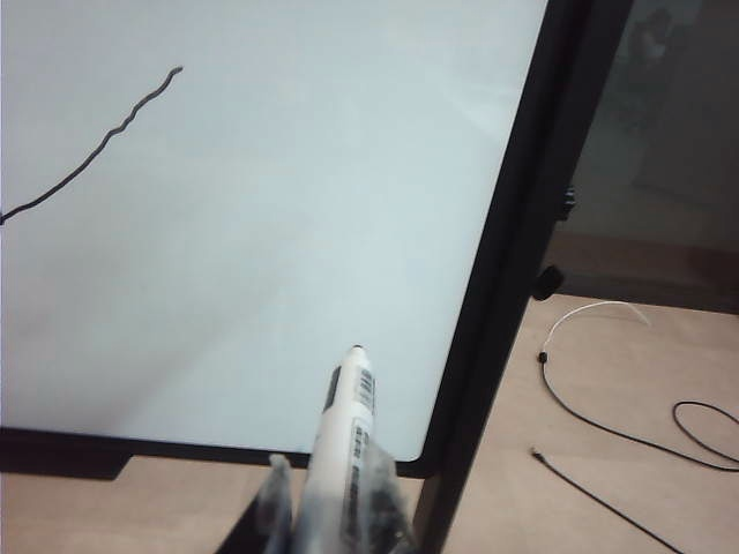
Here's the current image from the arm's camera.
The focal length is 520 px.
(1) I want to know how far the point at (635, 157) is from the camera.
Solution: 1.90 meters
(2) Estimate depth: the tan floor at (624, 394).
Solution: 1.65 meters
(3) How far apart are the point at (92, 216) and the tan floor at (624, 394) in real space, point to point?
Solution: 1.69 meters
